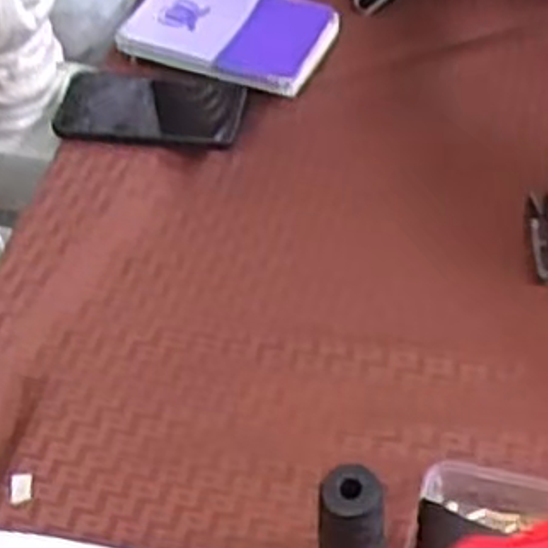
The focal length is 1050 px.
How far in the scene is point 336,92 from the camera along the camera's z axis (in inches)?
38.18

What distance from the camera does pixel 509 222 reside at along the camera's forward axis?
875mm

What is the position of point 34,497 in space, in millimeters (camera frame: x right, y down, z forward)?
(-161, 151, 739)

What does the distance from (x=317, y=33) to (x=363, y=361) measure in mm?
355

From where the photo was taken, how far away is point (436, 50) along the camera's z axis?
38.87 inches

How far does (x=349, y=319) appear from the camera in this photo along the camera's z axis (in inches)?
31.79

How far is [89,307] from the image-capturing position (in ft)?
2.767

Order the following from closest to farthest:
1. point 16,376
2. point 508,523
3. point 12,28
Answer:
point 508,523 → point 16,376 → point 12,28

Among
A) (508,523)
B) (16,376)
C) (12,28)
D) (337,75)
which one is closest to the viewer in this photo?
(508,523)

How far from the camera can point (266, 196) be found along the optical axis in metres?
0.903

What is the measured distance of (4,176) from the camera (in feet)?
3.264

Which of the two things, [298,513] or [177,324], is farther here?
[177,324]

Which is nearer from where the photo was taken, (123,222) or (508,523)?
(508,523)

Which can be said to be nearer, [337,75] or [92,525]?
[92,525]

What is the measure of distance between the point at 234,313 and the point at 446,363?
0.171 m

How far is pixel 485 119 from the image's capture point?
94.3cm

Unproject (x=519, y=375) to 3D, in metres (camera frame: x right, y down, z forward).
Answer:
(0.181, 0.075, 0.768)

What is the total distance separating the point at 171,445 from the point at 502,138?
0.406 metres

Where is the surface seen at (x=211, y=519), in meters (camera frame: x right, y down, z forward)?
(-0.041, 0.164, 0.723)

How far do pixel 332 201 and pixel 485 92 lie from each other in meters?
0.192

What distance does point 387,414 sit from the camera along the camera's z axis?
75.7cm

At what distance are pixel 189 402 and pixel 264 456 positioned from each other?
0.072m

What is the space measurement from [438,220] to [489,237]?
0.045 m
